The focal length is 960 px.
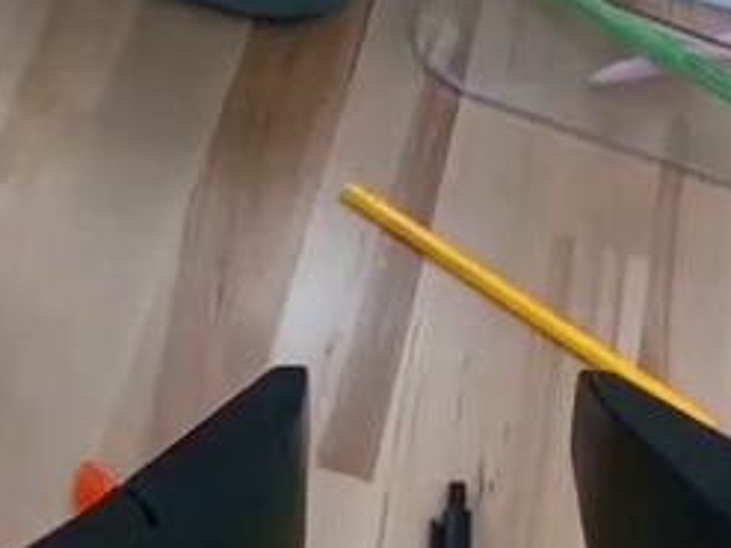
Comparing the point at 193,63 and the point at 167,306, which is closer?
the point at 167,306

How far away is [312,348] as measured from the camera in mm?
336

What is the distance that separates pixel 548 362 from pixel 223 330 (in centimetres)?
11.9

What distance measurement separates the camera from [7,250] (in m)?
0.326

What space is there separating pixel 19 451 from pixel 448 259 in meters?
0.161

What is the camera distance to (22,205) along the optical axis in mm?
332

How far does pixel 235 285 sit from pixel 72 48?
111 mm

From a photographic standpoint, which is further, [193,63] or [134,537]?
[193,63]

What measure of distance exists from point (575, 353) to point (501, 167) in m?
0.079

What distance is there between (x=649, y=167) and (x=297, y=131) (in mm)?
147

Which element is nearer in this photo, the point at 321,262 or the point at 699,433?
the point at 699,433

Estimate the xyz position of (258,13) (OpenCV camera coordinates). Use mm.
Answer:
(-41, -101, 369)

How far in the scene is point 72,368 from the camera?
0.316 meters

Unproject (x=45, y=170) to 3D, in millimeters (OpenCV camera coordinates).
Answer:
(-113, -37, 338)

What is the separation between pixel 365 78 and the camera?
38.0 cm

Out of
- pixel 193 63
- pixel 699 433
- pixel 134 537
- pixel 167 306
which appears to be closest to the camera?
pixel 134 537

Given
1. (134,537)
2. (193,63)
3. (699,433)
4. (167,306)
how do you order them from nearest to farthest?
(134,537) → (699,433) → (167,306) → (193,63)

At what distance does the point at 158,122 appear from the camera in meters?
0.354

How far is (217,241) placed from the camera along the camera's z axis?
1.123ft

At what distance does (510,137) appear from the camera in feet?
1.263

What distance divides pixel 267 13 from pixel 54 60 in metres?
0.082

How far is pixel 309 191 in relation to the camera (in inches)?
14.07

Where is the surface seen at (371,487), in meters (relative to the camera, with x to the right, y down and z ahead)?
(0.002, 0.071, 0.324)
